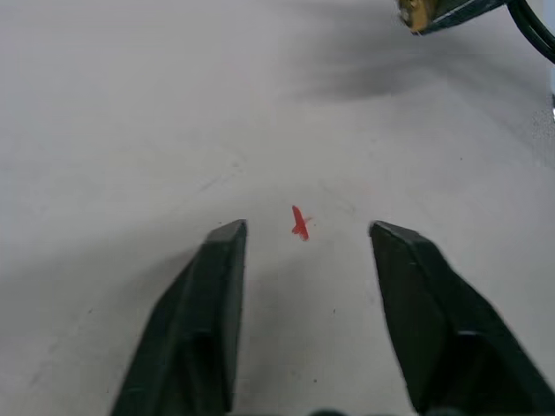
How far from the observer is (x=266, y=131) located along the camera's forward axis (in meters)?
0.159

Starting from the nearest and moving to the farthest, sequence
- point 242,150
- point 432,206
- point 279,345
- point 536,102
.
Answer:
point 279,345, point 242,150, point 432,206, point 536,102

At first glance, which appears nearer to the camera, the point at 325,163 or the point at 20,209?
the point at 20,209

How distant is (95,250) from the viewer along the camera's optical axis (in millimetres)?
107

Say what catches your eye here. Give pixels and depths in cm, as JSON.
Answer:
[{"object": "tiny red scrap", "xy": [300, 223], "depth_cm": 13.9}]

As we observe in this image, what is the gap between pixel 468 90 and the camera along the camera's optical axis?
0.259 meters

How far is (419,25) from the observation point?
14.9 centimetres

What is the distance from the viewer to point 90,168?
0.391 feet

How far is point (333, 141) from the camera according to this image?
0.566ft

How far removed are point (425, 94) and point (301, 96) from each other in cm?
10.1

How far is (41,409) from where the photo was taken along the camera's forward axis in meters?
0.084

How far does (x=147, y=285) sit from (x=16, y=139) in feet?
0.218

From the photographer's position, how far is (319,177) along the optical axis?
0.157m

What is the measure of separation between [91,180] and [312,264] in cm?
8.3

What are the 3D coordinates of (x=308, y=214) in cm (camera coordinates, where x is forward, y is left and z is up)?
(14.4, -1.3, -0.3)

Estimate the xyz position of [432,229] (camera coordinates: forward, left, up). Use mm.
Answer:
(166, -75, -10)

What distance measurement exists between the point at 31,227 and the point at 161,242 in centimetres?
3.8

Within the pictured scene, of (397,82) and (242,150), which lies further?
(397,82)
